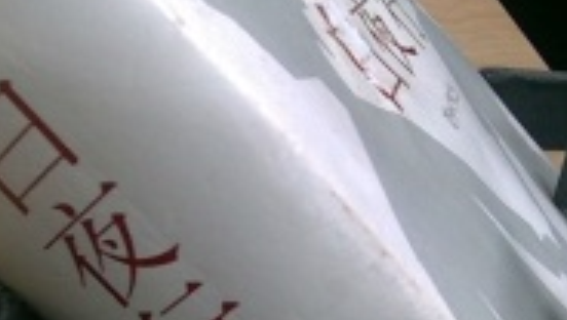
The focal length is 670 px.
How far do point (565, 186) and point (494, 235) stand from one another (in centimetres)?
7.2

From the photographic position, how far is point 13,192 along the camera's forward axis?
0.210ft

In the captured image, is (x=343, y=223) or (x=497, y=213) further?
(x=497, y=213)

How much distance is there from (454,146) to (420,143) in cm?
1.6

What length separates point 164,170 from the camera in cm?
6.1

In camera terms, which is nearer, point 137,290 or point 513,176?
point 137,290

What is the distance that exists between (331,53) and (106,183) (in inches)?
1.42

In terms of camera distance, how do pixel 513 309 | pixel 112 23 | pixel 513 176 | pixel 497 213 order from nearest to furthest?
pixel 112 23 < pixel 513 309 < pixel 497 213 < pixel 513 176

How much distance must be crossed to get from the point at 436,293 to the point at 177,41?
0.035 meters

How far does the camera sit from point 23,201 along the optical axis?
64 millimetres

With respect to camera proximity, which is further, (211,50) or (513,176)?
(513,176)

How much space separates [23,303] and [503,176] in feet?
0.286

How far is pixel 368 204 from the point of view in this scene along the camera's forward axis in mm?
67

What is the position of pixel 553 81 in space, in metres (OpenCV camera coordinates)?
(0.081, -0.023, 0.205)

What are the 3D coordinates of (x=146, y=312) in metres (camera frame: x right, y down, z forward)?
(-0.014, 0.015, 0.066)

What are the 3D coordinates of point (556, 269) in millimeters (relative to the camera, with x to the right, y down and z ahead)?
(44, 18, 109)

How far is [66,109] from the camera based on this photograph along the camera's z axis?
2.37 inches

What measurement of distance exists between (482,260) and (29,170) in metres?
0.055

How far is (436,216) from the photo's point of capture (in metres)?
0.081

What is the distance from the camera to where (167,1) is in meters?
0.061

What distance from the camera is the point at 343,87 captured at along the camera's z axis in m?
0.082

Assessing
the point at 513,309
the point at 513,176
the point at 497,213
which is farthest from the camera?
the point at 513,176

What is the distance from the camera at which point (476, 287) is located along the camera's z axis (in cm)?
7.6
